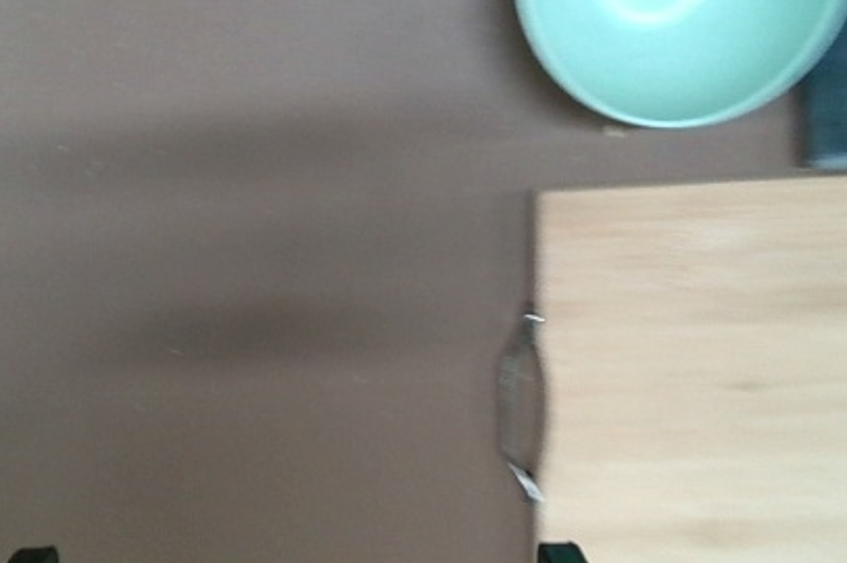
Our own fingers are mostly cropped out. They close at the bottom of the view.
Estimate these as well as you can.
The remaining forward travel before the fingers are even with the cutting board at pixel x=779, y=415 is 24.5 cm.
To line the gripper up with the cutting board, it needs to move 23.3 cm right.
